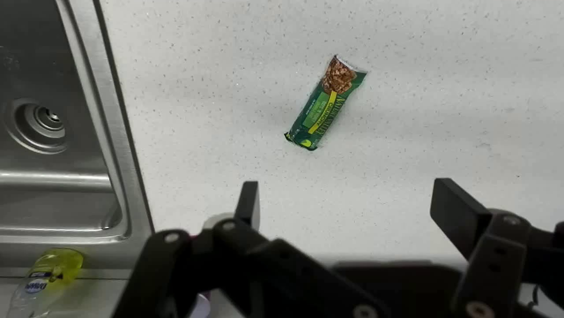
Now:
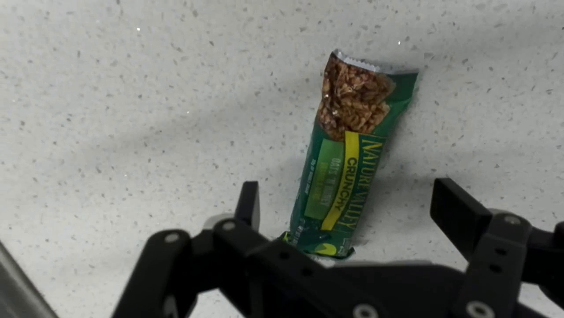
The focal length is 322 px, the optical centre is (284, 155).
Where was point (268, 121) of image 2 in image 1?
[296, 77]
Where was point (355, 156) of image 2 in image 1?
[332, 102]
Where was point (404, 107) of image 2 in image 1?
[357, 86]
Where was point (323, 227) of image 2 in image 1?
[309, 131]
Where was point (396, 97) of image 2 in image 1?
[355, 81]
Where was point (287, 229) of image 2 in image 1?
[287, 132]
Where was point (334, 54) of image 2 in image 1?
[335, 55]
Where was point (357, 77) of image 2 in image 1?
[342, 68]
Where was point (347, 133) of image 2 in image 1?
[332, 91]
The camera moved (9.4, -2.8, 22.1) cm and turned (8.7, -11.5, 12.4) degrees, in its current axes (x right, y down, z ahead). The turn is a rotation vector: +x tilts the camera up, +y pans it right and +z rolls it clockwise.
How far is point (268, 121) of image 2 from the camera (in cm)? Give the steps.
In image 1: (296, 77)
Lens distortion: small
With the camera's turn undone = (296, 77) rotated by (-8.7, 11.5, -12.4) degrees = (349, 118)
Parallax in x = 349 - 268 = 81 px
Pixels from centre = 349 - 284 = 65 px
Depth = (focal length · move right - pixels from centre · move ahead) / parallax = (322 · 9.4 - 65 · 22.1) / 81 = (3026.8 - 1436.5) / 81 = 1590.3 / 81 = 19.6 cm
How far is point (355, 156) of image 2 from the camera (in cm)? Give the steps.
In image 1: (332, 102)
Lens distortion: small
With the camera's turn undone = (332, 102) rotated by (-8.7, 11.5, -12.4) degrees = (391, 133)
Parallax in x = 391 - 355 = 36 px
Pixels from centre = 391 - 284 = 107 px
Depth = (focal length · move right - pixels from centre · move ahead) / parallax = (322 · 9.4 - 107 · 22.1) / 36 = (3026.8 - 2364.7) / 36 = 662.1 / 36 = 18.4 cm
